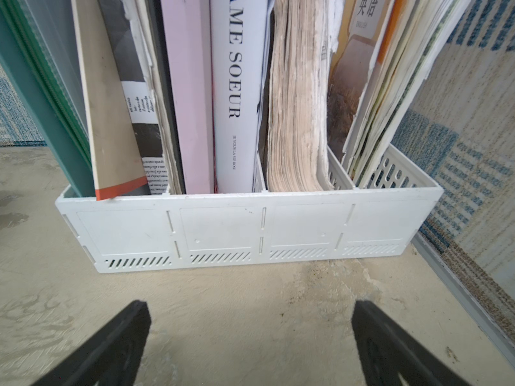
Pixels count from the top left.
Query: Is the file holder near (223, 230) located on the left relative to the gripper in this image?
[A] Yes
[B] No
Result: A
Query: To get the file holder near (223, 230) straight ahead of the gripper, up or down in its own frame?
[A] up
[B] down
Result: B
